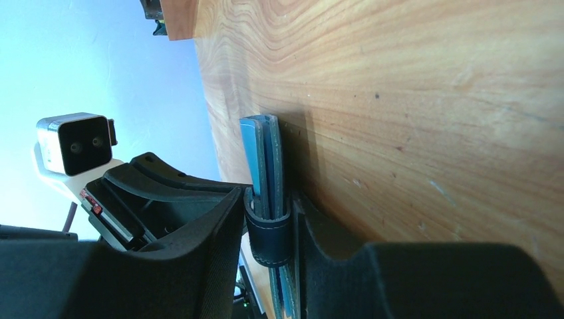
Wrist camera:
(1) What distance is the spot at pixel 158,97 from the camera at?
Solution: 618 millimetres
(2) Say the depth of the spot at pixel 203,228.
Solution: 89 millimetres
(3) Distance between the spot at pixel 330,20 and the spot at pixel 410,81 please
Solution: 38 millimetres
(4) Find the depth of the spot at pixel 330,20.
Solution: 87 millimetres
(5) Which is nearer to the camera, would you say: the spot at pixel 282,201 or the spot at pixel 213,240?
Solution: The spot at pixel 213,240
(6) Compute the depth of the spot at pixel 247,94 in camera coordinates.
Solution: 217 millimetres
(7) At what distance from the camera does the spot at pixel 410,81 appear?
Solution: 62 millimetres
